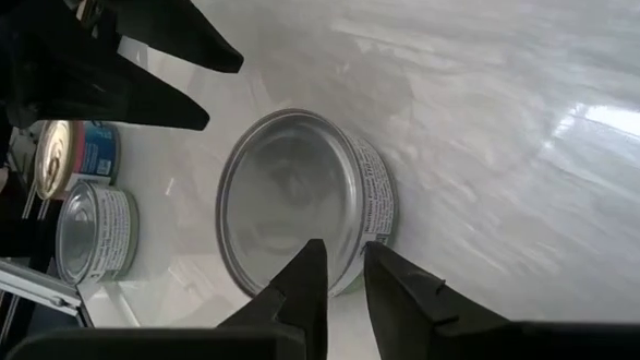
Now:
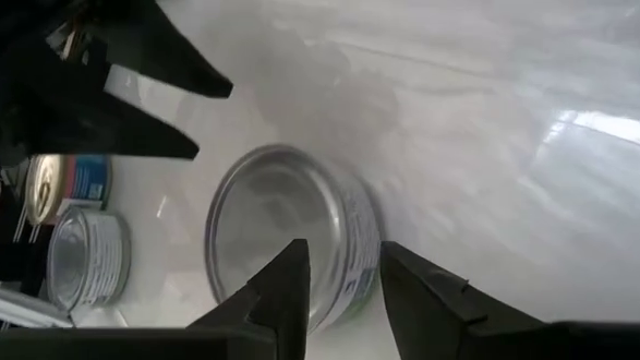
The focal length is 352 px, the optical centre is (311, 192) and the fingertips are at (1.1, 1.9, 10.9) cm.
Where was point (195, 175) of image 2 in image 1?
[205, 151]
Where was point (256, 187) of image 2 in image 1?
[268, 156]
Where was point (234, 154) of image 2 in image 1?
[245, 125]
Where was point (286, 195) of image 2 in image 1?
[300, 166]
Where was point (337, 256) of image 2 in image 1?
[353, 220]
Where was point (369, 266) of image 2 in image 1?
[382, 232]
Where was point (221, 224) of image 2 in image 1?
[232, 197]
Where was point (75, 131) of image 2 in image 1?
[87, 96]
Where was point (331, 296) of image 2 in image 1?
[344, 261]
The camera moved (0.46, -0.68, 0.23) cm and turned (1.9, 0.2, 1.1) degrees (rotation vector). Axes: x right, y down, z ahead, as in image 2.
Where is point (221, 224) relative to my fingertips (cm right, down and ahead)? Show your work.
In image 1: (232, 197)
Lens distortion: small
Without the rotation = (232, 197) rotated by (-1.9, -0.2, -1.1) degrees = (231, 210)
Disparity in y = 210 - 224 = -14 px
Pixels from centre = 210 - 192 = 18 px
Depth = (focal length × move down - pixels from centre × move ahead) / disparity = (352 × (-0.68) - 18 × 0.23) / (-14) = (-239.36 - 4.14) / (-14) = -243.5 / (-14) = 17.4 cm
Right of the camera = (x - centre x) × depth / focal length = (221 - 311) × 17.4 / 352 = -4.4 cm
Down from the camera = (y - centre y) × depth / focal length = (224 - 192) × 17.4 / 352 = 1.6 cm
From the fingertips = (right, down, depth) - fingertips = (-4.4, 1.6, 17.4) - (1.1, 1.9, 10.9) = (-5.5, -0.3, 6.5) cm
Would the fingertips close on that exact spot? no
